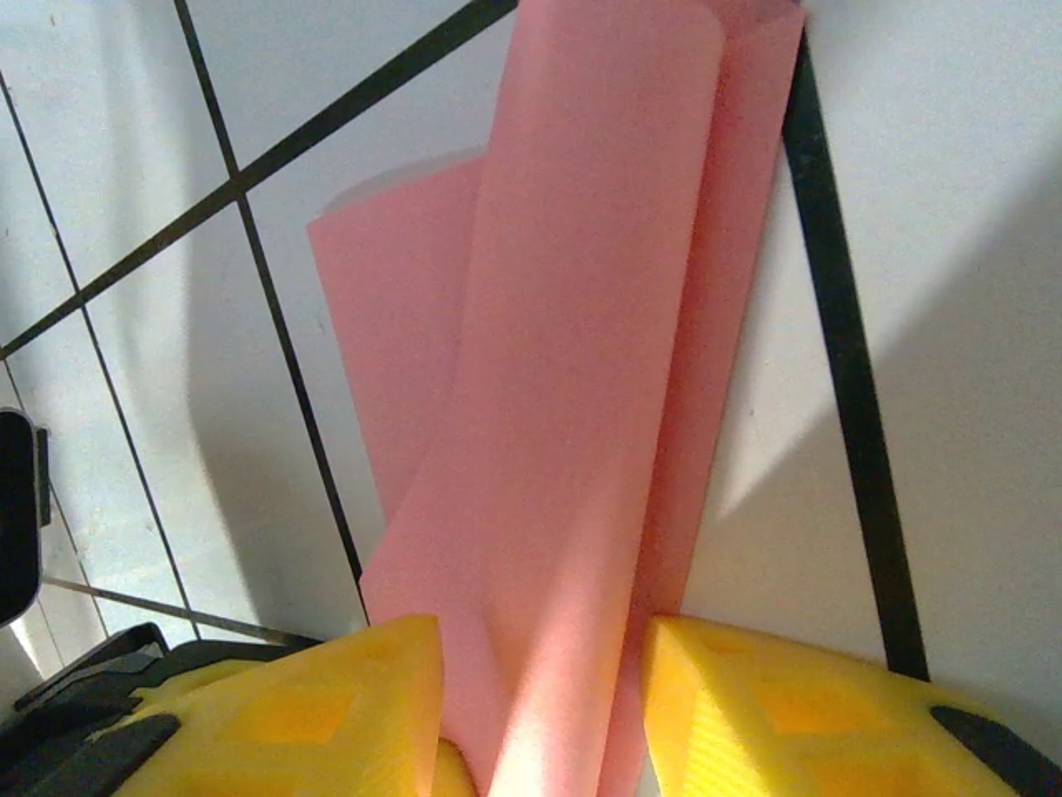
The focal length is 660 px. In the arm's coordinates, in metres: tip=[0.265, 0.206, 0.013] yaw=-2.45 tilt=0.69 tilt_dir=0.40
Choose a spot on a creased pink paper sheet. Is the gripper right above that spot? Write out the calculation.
Creased pink paper sheet: pixel (536, 299)
Where the gripper would land: (545, 647)
Gap right in the image ≈ 0.000 m
Gap up in the image ≈ 0.050 m
Image right, in the arm's axes = (cos(yaw), sin(yaw)) = (cos(-2.45), sin(-2.45)) = (-0.770, -0.638)
Image up, in the arm's axes = (-sin(yaw), cos(yaw)) = (0.638, -0.770)
Move = gap right · image right + gap up · image up = 0.000 · (-0.770, -0.638) + 0.050 · (0.638, -0.770) = (0.032, -0.039) m
Goal = tip + move = (0.265, 0.206) + (0.032, -0.039) = (0.297, 0.167) m
Length of the move = √(0.032² + (-0.039)²) = 0.050 m
Lined up (within 0.02 m)? 0.050 ≥ 0.02, so no
